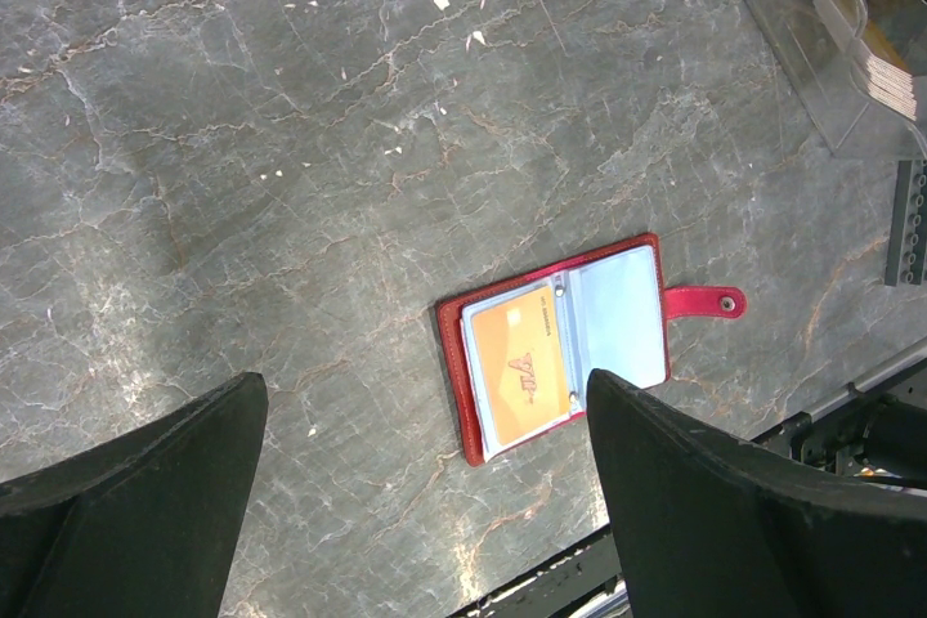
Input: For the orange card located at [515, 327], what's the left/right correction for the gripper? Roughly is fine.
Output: right 0.05 metres
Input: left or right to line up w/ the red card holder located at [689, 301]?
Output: right
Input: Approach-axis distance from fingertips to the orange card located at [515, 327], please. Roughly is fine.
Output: 0.11 metres
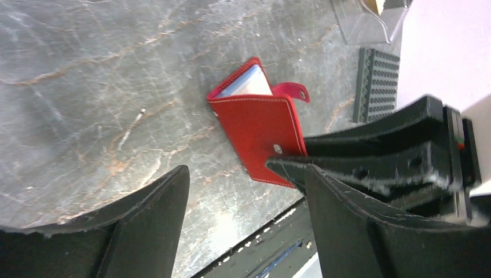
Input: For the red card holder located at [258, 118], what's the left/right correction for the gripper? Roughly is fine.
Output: right 0.01 metres
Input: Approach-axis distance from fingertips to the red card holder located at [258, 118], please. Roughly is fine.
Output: 0.06 metres
